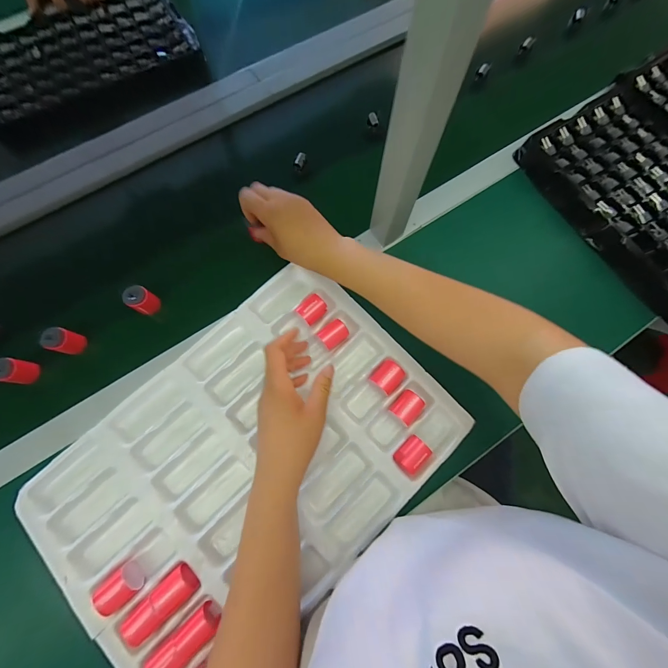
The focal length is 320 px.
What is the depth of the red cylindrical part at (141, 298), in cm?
43.5
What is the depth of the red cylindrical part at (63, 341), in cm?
42.0
